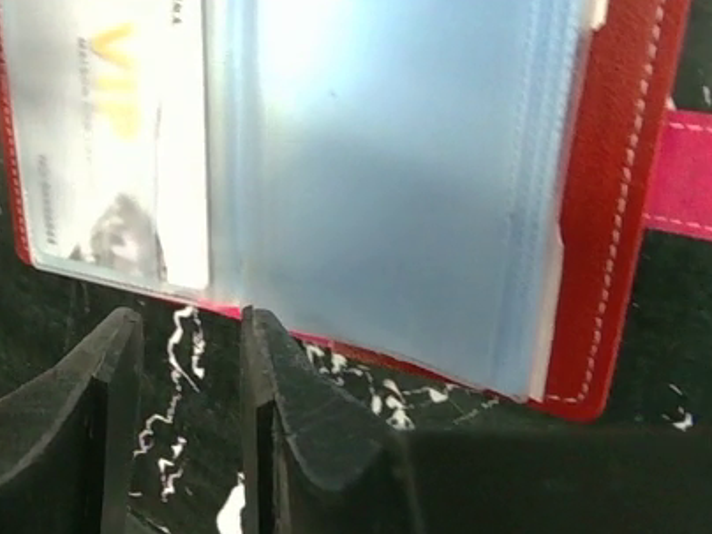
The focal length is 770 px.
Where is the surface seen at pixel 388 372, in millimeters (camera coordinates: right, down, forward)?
(7, 24, 182)

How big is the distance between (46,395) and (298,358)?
3.7cm

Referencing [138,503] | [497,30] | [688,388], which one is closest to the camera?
[497,30]

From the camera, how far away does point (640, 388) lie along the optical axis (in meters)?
0.161

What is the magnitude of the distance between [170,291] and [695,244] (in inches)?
4.45

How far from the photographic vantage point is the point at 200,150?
0.546 ft

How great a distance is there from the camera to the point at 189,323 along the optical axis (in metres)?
0.203

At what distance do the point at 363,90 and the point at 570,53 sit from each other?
3.8 centimetres

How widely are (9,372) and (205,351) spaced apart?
0.284 ft

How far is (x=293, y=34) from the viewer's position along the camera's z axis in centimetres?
14.8

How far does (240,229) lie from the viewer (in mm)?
171

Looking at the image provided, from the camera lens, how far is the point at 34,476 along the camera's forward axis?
0.240 ft

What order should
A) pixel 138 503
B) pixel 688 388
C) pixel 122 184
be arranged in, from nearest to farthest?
1. pixel 688 388
2. pixel 122 184
3. pixel 138 503

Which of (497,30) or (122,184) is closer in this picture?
(497,30)

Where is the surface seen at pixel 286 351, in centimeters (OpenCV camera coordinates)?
(-1.1, 1.3, 11.9)

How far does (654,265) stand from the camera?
0.494 ft

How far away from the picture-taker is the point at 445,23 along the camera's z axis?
13.6 centimetres

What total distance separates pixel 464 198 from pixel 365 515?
0.105 meters

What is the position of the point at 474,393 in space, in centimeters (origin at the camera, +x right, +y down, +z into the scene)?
(2.5, 2.8, 17.5)

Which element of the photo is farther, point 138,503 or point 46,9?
point 138,503

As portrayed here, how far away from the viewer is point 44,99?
0.177 meters

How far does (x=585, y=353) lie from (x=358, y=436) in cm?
7.8
